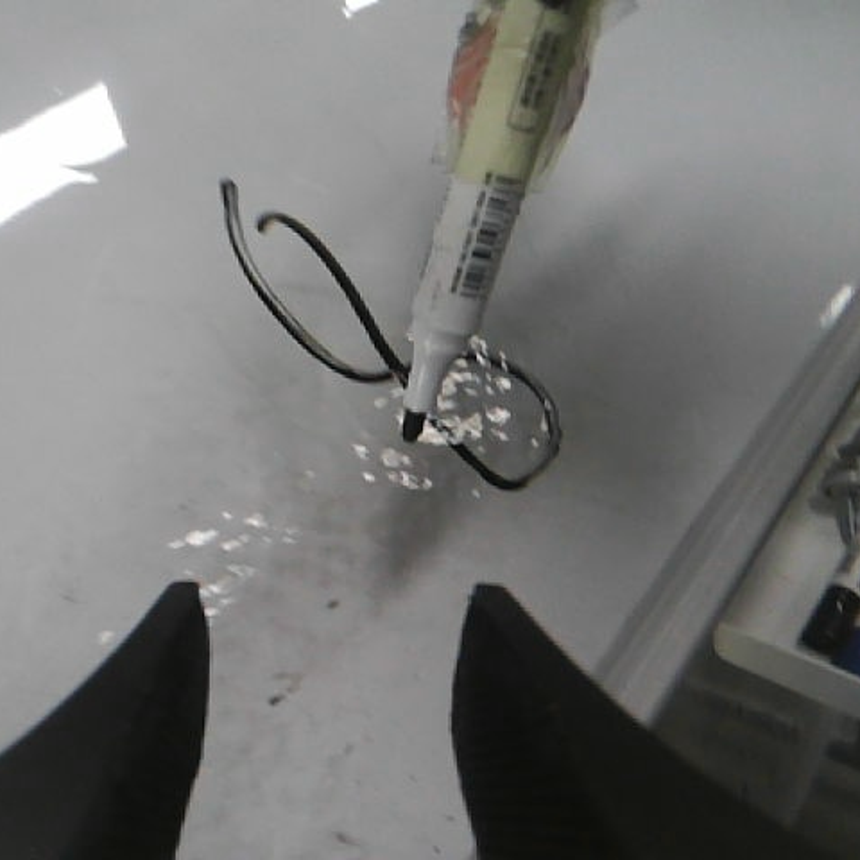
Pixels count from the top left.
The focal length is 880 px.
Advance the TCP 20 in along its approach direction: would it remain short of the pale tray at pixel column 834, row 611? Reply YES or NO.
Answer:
NO
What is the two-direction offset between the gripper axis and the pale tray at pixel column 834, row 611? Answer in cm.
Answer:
Aligning the claw with the pale tray at pixel column 834, row 611 in gripper coordinates takes 24.4 cm right and 17.5 cm down.
